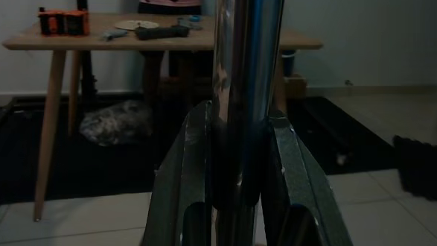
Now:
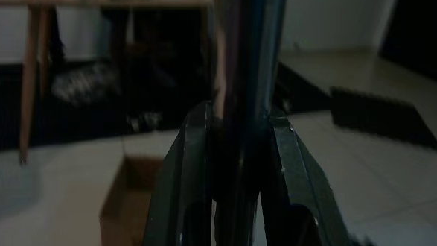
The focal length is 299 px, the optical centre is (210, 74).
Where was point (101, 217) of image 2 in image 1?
out of view
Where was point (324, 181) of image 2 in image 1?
on the gripper
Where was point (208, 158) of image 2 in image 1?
on the gripper
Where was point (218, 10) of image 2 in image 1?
on the gripper
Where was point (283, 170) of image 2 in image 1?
on the gripper
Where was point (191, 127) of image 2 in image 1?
on the gripper
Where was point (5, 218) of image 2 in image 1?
out of view
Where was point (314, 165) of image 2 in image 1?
on the gripper
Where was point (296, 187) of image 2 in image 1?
on the gripper
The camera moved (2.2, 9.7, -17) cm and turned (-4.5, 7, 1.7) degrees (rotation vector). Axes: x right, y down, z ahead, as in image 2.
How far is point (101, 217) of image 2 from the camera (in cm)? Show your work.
Same point in image 1: out of view, so can't triangulate
Estimated depth ≈ 78.9 cm
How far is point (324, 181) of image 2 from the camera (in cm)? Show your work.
Same point in image 1: it moves with the camera, so can't triangulate
Estimated depth ≈ 6.8 cm
